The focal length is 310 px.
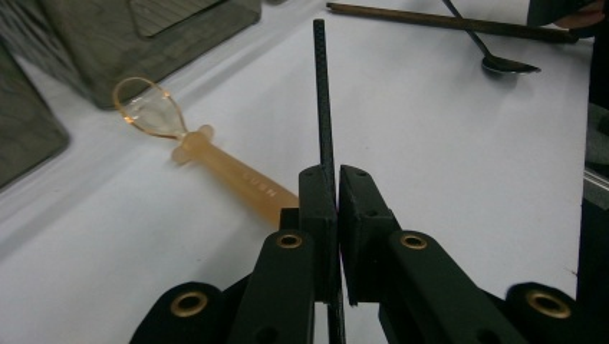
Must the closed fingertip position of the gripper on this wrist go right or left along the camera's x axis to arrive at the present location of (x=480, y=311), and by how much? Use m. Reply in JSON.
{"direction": "right", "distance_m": 0.020}

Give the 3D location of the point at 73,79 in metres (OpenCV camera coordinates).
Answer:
(-0.131, -0.053, 0.175)

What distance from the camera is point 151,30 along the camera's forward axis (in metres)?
0.175

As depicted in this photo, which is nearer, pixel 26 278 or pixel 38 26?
pixel 26 278

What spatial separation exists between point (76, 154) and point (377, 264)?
167 mm

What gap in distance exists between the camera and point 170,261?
0.460 ft

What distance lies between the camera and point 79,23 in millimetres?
142

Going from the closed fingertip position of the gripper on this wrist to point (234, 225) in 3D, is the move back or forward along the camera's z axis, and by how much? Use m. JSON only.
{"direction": "forward", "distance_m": 0.041}

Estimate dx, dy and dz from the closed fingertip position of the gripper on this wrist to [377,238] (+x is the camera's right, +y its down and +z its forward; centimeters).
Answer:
(0.8, 0.9, -3.6)

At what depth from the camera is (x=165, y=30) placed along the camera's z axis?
18.4 centimetres

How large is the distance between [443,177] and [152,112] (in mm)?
180

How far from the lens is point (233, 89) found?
0.681 ft

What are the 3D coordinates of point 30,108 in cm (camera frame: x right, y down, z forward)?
(-12.4, -2.9, 14.0)

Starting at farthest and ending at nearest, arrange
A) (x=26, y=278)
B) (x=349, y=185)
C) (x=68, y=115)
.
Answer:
(x=68, y=115)
(x=26, y=278)
(x=349, y=185)

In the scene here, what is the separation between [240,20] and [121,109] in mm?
113

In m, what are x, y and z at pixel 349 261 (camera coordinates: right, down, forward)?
(0.012, 0.024, 0.082)

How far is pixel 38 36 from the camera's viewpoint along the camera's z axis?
6.25 inches

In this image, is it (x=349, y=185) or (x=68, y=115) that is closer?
(x=349, y=185)

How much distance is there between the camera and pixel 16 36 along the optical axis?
0.581 feet

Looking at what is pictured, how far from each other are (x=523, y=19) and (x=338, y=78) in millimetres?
241

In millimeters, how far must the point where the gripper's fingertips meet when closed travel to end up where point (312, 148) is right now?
78

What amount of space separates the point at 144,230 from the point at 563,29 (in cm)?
40.1

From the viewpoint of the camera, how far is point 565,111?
0.797 ft

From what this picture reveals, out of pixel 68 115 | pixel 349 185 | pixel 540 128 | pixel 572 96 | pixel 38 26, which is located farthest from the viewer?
pixel 572 96

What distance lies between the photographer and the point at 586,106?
0.250 m

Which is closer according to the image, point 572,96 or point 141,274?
point 141,274

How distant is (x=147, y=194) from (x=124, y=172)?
19 millimetres
